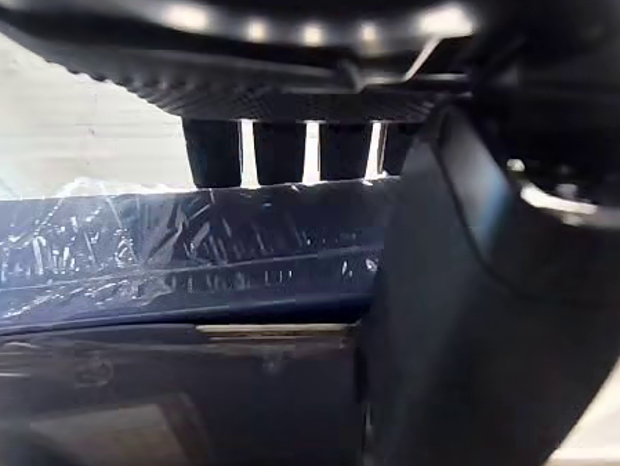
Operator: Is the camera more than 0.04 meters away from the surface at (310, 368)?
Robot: Yes
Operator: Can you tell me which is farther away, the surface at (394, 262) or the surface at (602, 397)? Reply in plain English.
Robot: That would be the surface at (602, 397).
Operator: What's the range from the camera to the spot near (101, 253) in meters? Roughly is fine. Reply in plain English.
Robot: Somewhere near 0.08 meters.
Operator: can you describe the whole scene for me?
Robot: it's a close-up view with big black parts across the top and down the right side, probably the gripper. below and to the left there's a dark navy surface that looks covered in crinkled clear plastic, with a dark glossy area under it. the background at the upper left is bright and whitish.
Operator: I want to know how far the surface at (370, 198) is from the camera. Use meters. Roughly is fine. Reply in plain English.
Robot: 0.09 meters from the camera.
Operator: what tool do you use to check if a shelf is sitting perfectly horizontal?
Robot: a spirit level
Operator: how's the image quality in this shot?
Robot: a bit blurry, with dark shadows and bright glare
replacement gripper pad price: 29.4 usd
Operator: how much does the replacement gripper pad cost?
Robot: the replacement gripper pad costs 29.4 usd.
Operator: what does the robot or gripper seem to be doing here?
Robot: it seems to be close to or handling something wrapped in shiny clear plastic, though the exact task isn't clear.
